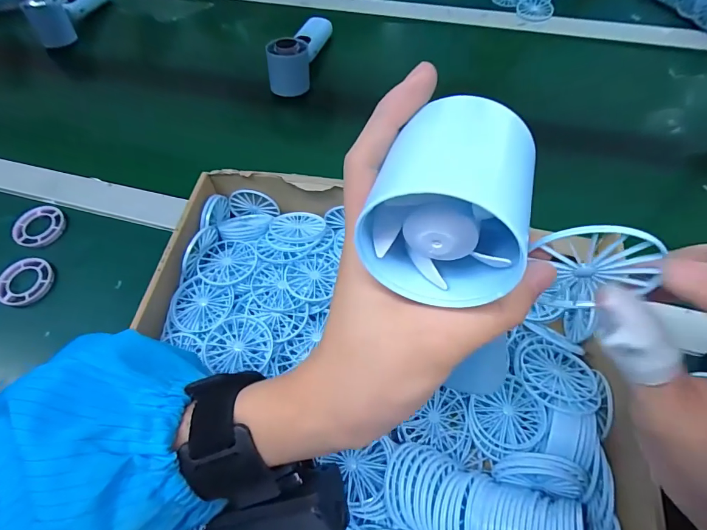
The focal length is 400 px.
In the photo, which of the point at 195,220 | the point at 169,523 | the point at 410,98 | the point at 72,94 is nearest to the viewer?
the point at 410,98

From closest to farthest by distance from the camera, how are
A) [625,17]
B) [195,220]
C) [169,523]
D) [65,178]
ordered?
[169,523], [195,220], [65,178], [625,17]

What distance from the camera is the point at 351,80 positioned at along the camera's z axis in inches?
25.47

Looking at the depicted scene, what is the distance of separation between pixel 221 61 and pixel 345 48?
1.380ft

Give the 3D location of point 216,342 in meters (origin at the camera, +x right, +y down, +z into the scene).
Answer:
(-0.106, 0.060, 0.303)

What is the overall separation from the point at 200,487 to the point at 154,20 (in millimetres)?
866

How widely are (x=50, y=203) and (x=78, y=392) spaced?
0.372 m

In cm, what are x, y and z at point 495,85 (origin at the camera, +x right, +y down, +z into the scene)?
(23.5, -30.0, 66.8)

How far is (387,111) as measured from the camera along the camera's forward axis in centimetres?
14.5

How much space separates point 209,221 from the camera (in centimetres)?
35.2

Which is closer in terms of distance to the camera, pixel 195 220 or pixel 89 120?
pixel 195 220

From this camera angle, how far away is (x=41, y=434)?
0.152 m

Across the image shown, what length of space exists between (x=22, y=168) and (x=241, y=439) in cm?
50.3

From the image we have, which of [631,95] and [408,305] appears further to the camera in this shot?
[631,95]

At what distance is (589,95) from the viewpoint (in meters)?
0.660

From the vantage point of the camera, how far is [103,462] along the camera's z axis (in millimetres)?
155

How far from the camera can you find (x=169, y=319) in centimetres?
31.8

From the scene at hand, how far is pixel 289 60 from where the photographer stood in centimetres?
49.1

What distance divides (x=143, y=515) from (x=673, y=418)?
0.205 meters

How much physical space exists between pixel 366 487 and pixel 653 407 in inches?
6.89

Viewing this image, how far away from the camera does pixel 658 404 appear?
0.151 meters

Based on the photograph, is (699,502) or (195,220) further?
(195,220)

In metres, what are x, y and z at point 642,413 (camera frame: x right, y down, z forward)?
(0.107, 0.055, 0.155)
